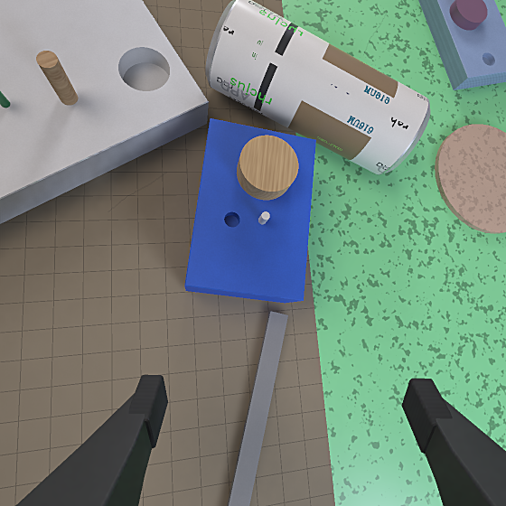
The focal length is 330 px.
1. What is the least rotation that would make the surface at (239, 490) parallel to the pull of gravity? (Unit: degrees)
90
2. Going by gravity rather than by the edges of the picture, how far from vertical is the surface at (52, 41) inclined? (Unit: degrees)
90
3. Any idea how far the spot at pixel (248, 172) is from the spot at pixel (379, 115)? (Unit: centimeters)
8.7
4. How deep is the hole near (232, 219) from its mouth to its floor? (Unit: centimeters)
0.6
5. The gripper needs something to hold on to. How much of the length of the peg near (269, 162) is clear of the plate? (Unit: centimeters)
1.3
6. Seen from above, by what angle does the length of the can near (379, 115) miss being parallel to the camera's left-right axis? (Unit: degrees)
24
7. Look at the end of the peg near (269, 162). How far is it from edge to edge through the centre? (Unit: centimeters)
3.1
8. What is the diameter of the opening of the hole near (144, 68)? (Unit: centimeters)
3.0
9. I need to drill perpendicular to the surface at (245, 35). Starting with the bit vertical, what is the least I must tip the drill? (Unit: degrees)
23
